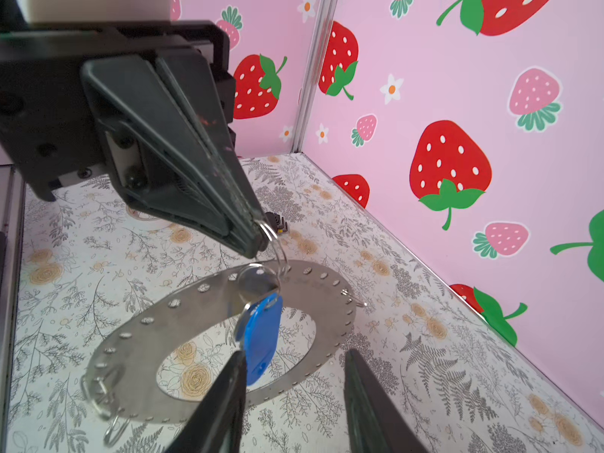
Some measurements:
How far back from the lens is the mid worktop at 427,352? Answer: Roughly 45.8 cm
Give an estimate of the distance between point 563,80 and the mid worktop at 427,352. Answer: Roughly 46.8 cm
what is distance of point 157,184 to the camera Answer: Roughly 12.0 cm
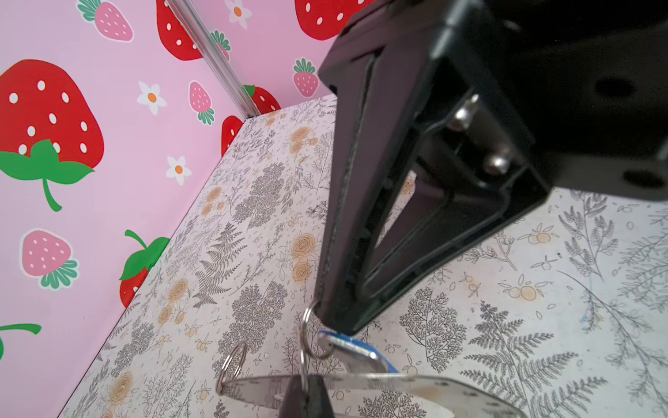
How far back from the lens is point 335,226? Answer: Roughly 9.4 cm
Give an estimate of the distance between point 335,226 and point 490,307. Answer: Roughly 24.8 cm
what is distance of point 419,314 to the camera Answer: Roughly 30.1 cm
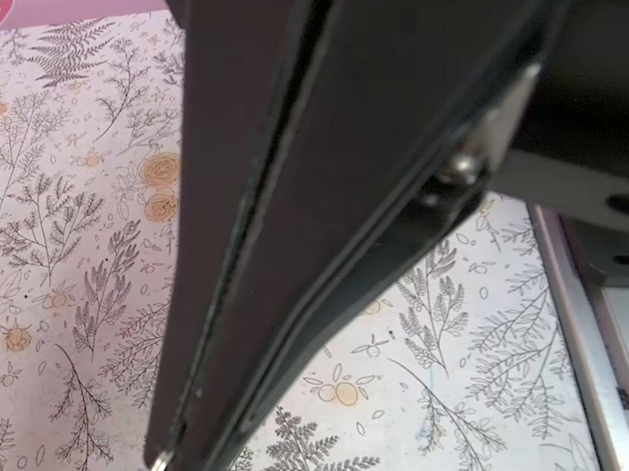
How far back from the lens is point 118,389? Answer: Roughly 28.9 cm
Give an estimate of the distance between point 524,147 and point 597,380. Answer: Roughly 24.8 cm
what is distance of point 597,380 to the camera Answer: Roughly 32.2 cm
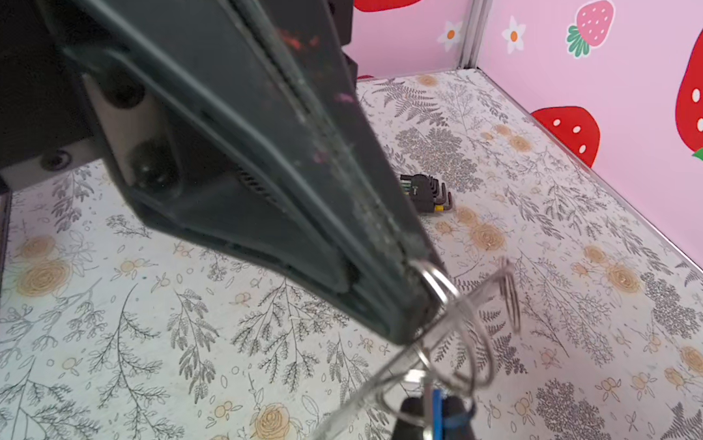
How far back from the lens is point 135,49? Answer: Roughly 7.3 cm
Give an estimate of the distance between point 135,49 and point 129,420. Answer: Roughly 38.1 cm
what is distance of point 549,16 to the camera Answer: Roughly 67.3 cm
